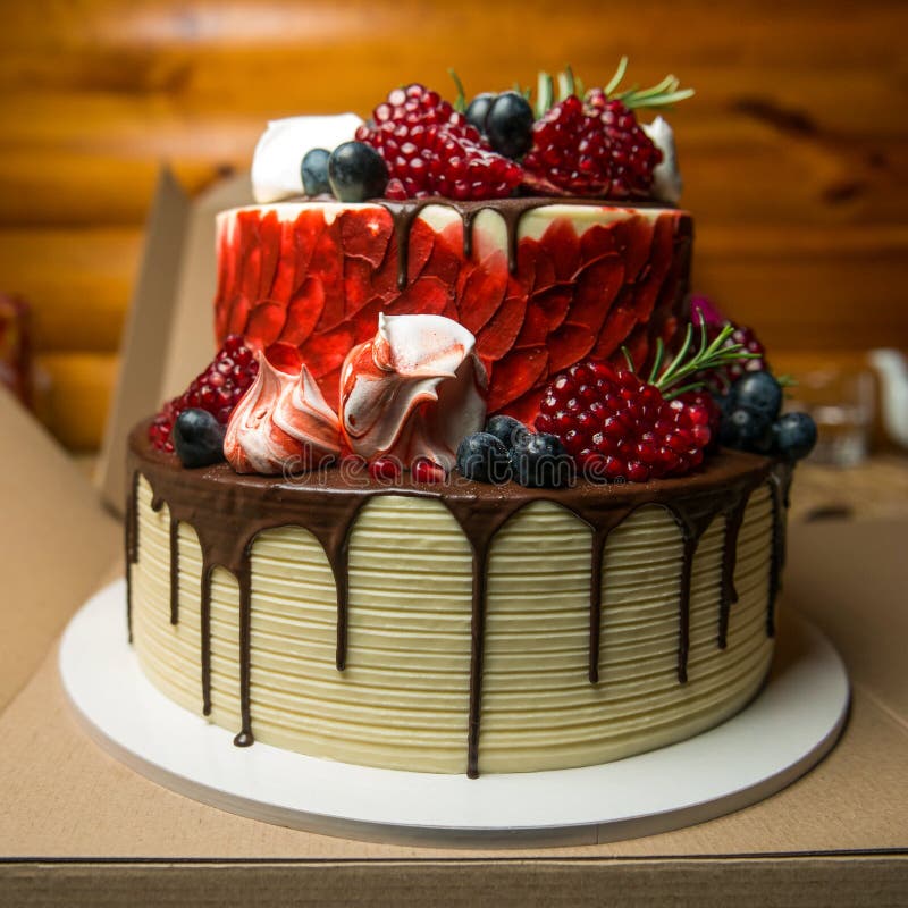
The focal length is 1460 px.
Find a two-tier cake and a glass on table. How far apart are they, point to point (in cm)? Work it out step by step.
Two-tier cake: at (461, 454), depth ≈ 40.8 cm
Glass on table: at (837, 412), depth ≈ 84.3 cm
Offset in the image plane ≈ 22.0 cm
Depth offset = 84.3 − 40.8 = 43.5 cm
Distance = √(offset in the image plane² + depth offset²) = √(22.0² + 43.5²) = 48.7 cm
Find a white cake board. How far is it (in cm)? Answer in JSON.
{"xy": [457, 801], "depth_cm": 39.3}
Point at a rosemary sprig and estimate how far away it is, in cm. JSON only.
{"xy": [691, 361], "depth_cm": 44.8}
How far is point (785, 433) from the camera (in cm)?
45.3
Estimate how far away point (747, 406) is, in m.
0.460
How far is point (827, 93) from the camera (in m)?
0.794
